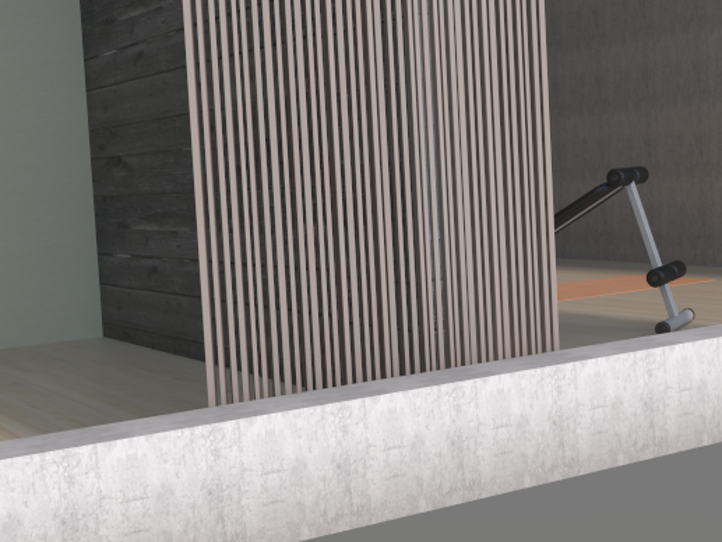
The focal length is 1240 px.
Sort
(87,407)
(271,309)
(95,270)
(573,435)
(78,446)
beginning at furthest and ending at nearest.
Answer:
(95,270) → (87,407) → (573,435) → (271,309) → (78,446)

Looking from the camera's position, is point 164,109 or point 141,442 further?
point 164,109

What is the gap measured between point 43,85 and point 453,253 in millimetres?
3615

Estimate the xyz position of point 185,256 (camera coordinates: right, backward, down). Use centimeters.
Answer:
(-78, -553, -7)

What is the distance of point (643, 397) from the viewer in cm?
346

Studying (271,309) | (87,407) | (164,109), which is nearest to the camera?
(271,309)

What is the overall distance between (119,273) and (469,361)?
3241 millimetres

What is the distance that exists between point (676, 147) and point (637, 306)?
254 centimetres

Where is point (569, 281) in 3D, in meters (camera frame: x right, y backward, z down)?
(1.36, -8.04, 0.07)

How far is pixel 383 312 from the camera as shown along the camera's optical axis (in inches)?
128

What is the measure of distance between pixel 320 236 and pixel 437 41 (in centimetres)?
63

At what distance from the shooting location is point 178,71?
213 inches

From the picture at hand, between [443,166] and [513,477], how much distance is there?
2.76 feet

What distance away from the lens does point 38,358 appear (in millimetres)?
5864

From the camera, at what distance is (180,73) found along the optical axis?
5.39 meters

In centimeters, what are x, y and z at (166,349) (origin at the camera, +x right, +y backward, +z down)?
(-90, -581, 37)

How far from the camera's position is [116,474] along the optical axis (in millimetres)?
2667

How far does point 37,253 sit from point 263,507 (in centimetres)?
382

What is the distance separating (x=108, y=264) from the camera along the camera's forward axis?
20.9 feet

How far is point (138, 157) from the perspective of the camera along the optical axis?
589 cm

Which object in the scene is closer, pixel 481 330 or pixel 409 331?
pixel 481 330

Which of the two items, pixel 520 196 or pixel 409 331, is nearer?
pixel 520 196

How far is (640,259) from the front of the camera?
359 inches
